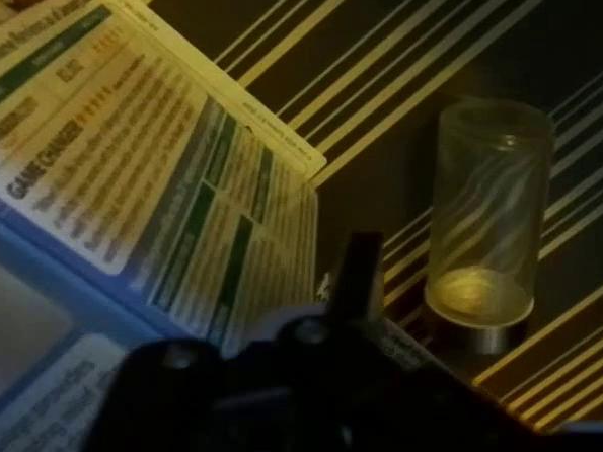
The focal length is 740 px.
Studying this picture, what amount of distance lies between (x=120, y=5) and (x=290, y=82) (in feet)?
0.209

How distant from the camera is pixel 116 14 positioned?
0.267 m

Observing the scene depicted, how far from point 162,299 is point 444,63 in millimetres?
149

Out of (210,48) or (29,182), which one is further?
(210,48)

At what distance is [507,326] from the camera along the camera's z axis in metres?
0.302

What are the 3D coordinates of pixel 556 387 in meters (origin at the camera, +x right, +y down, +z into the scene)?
(0.121, 0.077, 0.342)

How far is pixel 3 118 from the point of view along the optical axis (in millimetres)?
179

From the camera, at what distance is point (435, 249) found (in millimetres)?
294

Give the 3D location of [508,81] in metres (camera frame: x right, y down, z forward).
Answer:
(0.079, -0.055, 0.275)

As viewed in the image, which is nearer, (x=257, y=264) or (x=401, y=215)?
(x=257, y=264)

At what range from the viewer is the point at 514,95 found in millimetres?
277

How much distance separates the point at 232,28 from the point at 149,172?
85 mm

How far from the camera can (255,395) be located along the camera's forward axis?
4.58 inches

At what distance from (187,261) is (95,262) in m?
0.030

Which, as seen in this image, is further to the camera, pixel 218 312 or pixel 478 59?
pixel 478 59

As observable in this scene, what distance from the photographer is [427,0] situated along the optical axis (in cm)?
26.3

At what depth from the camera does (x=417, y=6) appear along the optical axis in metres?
0.264

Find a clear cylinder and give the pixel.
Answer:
(491, 210)
